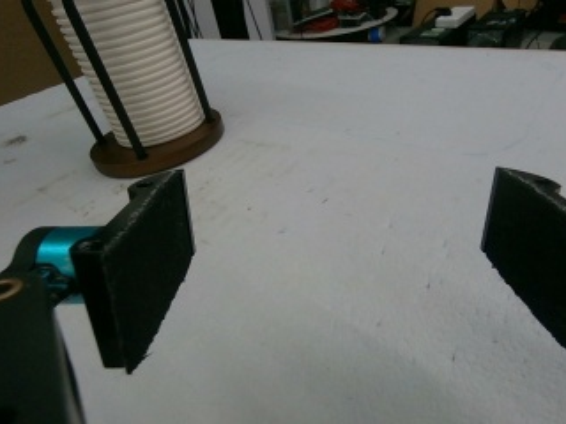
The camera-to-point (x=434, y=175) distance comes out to 21.5 cm.
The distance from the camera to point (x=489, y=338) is 13.2 cm.
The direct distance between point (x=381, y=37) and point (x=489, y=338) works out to 276.5 cm.
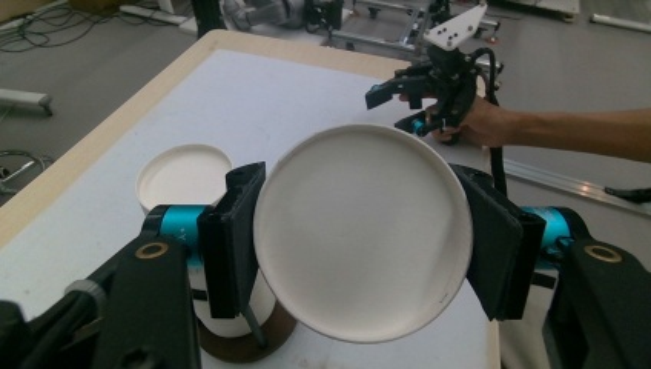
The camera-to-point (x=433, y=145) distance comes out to 48.2 cm.
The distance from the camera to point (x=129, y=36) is 189.8 cm.
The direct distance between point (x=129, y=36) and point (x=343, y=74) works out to 186.0 cm.
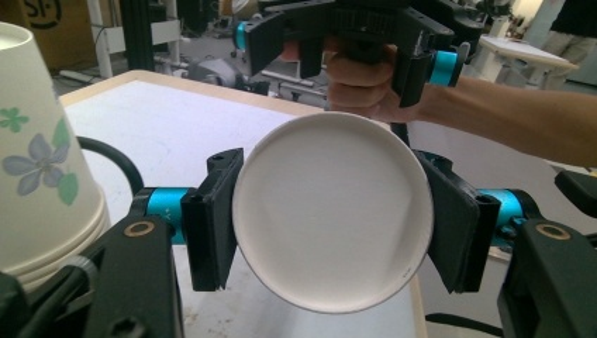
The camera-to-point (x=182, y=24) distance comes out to 317.3 cm.
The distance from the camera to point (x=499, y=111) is 27.6 cm.
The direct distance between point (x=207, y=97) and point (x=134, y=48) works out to 89.9 cm.
